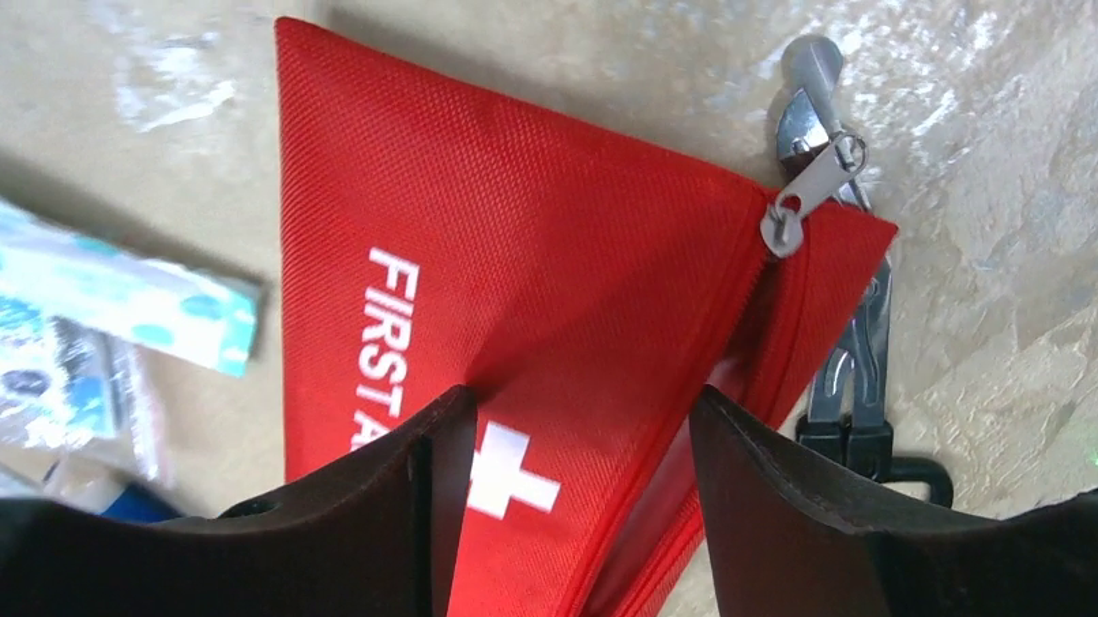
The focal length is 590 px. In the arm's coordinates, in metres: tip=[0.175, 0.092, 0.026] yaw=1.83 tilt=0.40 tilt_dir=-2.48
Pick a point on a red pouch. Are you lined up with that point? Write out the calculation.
Red pouch: at (527, 255)
Where the gripper would land: (582, 396)
Offset right in the image: about -0.012 m
Offset up in the image: about 0.037 m
Image right, in the arm's axes = (cos(yaw), sin(yaw)) = (cos(1.83), sin(1.83)) = (-0.256, 0.967)
Image up, in the arm's axes = (-sin(yaw), cos(yaw)) = (-0.967, -0.256)
Move = offset right * image right + offset up * image up = -0.012 * (-0.256, 0.967) + 0.037 * (-0.967, -0.256) = (-0.033, -0.021) m
New position = tip + move = (0.175, 0.092) + (-0.033, -0.021) = (0.142, 0.071) m
Length of the move = sqrt((-0.033)^2 + (-0.021)^2) = 0.039 m
Lined up (within 0.02 m)? 0.039 >= 0.02, so no
